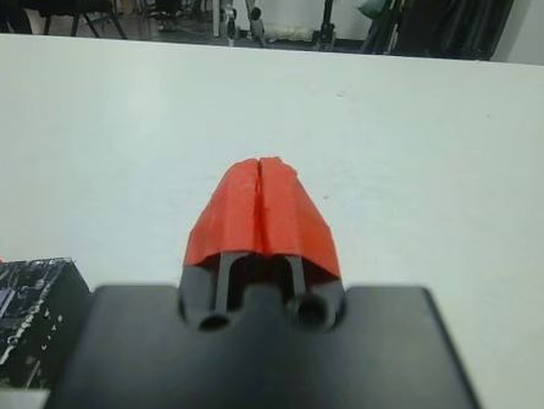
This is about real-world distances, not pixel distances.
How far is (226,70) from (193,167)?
0.925 ft

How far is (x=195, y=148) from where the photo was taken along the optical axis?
0.32 meters

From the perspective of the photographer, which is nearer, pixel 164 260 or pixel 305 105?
pixel 164 260

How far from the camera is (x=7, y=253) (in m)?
0.20

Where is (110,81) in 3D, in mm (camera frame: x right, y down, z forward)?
(-208, -158, 458)

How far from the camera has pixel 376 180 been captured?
11.63 inches

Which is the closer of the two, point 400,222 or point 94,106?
point 400,222

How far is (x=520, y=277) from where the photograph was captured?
0.703 feet

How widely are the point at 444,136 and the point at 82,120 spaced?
0.36 m

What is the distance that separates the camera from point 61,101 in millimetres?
393

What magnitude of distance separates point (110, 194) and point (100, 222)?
3.2cm

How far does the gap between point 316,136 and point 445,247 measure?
6.68 inches

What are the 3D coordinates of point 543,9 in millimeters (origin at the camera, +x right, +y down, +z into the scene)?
(1430, -1030, 1941)

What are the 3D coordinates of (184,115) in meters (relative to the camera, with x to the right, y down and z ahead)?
(-0.092, -0.094, 0.379)

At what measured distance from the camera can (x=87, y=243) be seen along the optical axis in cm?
21.4

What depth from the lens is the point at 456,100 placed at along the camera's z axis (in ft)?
1.52

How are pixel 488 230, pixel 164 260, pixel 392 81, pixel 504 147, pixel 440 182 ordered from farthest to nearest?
pixel 392 81 → pixel 504 147 → pixel 440 182 → pixel 488 230 → pixel 164 260

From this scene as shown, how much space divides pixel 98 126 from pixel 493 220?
0.35 m

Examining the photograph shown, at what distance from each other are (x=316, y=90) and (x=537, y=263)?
32.0 cm

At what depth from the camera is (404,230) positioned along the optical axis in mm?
244

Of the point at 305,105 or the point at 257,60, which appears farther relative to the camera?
the point at 257,60

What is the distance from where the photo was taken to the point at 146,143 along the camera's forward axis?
1.066 feet

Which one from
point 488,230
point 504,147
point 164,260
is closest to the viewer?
point 164,260
